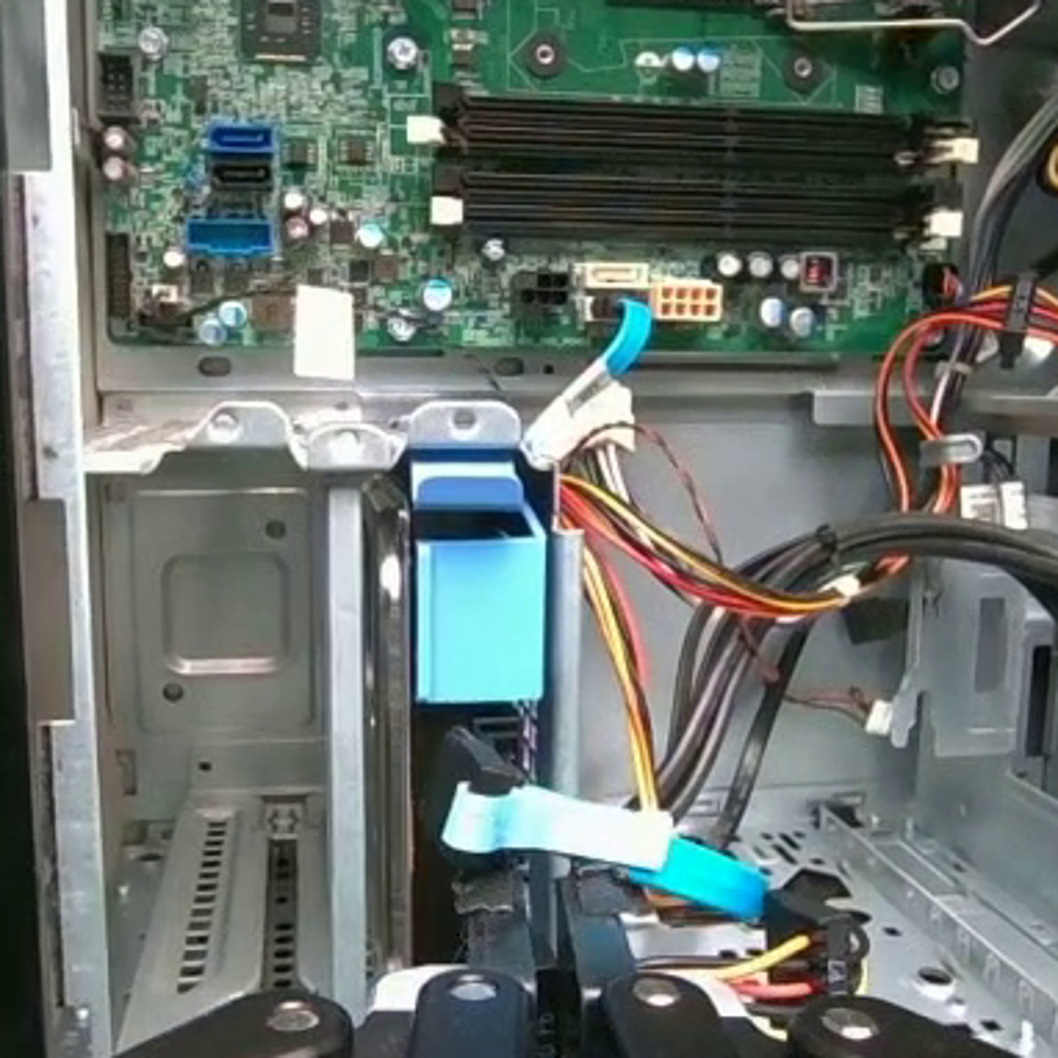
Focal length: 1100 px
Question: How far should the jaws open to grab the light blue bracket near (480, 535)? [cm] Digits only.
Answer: 2.1

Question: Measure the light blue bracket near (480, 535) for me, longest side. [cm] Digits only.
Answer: 4.0

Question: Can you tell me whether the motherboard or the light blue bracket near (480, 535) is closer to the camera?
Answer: light blue bracket

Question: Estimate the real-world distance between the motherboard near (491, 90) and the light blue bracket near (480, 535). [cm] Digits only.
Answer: 17.7

